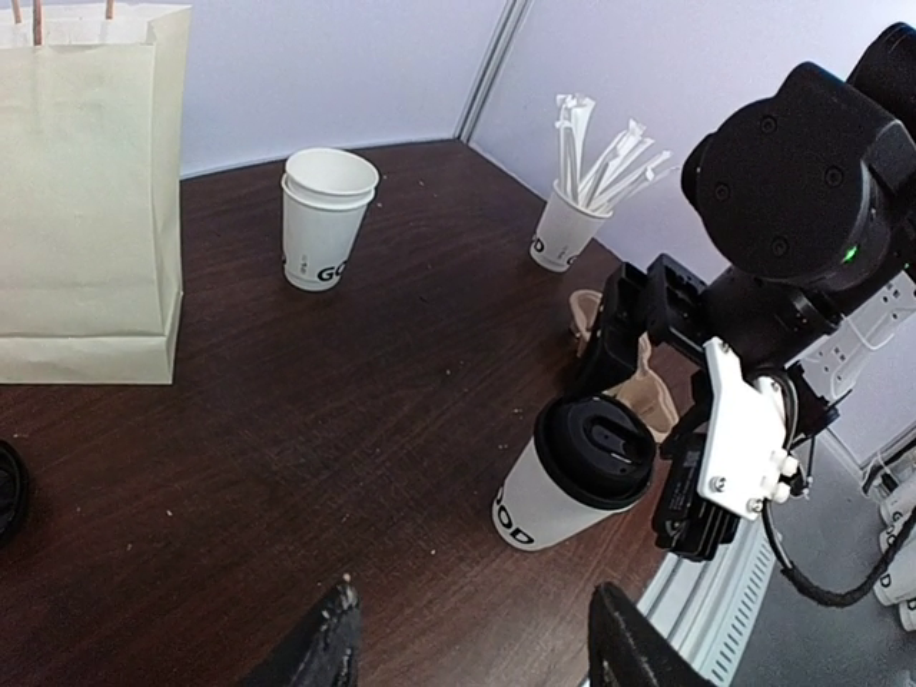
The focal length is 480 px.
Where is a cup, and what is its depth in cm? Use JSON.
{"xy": [338, 175], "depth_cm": 43.0}
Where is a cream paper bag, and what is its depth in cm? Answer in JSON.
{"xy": [90, 82], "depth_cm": 16.3}
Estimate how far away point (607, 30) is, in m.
0.68
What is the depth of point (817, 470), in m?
0.58
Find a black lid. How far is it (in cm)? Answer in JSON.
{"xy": [596, 450], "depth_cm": 28.9}
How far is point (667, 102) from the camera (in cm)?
67.1
